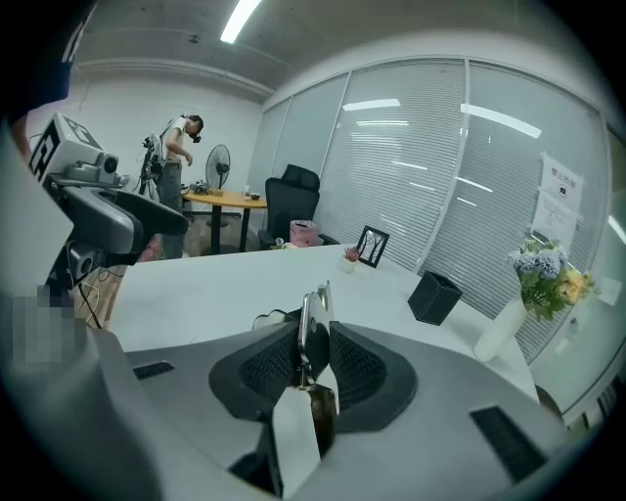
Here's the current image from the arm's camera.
The front-to-back separation from pixel <369, 143> back to pixel <319, 131> is 33cm.
The distance between the camera and pixel <424, 176> comes out to 73cm.
Measured point to point, pixel <428, 186> and pixel <365, 180> are 46cm apart.
Pixel <287, 269> and pixel <319, 131> sit about 157cm from each other.
The distance of pixel <369, 143> from pixel <424, 176> is about 50cm.
